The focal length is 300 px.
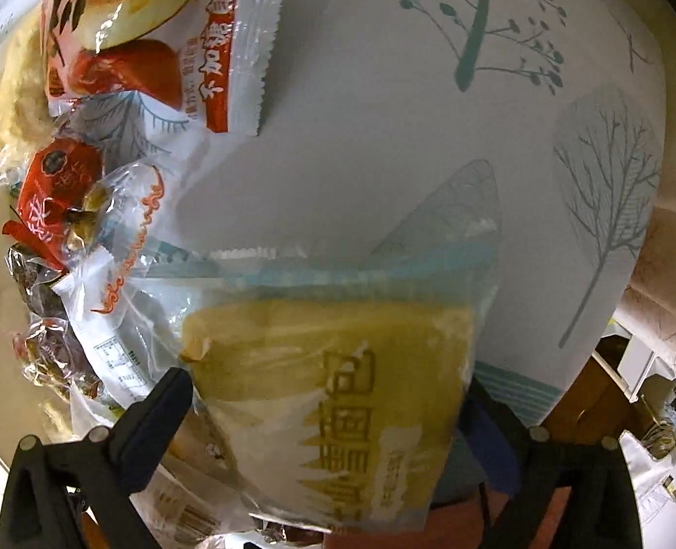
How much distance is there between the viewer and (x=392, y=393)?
86 mm

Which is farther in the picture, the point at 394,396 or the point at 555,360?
the point at 555,360

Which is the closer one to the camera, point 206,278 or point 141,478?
point 141,478

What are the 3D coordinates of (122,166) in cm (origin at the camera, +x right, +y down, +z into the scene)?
(-8.0, -4.2, 8.5)

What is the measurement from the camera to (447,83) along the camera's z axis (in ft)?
0.241

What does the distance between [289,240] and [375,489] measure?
0.100 metres

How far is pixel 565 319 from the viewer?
100 mm

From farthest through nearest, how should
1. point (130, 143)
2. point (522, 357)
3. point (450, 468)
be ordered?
1. point (450, 468)
2. point (522, 357)
3. point (130, 143)

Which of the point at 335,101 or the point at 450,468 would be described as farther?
the point at 450,468

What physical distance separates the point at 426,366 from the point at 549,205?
0.235ft

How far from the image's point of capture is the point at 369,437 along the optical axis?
89mm

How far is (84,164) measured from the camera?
0.264 ft

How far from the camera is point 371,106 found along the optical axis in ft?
0.254

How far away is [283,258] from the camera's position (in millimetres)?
94

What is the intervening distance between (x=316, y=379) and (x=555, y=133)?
4.64 inches

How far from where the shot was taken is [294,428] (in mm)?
91

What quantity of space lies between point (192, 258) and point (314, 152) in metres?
0.055

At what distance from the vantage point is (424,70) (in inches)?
2.86

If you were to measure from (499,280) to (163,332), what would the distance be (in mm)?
131

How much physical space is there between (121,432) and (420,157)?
121 mm

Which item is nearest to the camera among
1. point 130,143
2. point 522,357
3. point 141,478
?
point 141,478

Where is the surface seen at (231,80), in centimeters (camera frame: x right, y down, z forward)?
(-3.2, -6.1, 7.4)

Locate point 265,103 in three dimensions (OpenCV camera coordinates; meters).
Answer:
(-0.021, -0.052, 0.078)
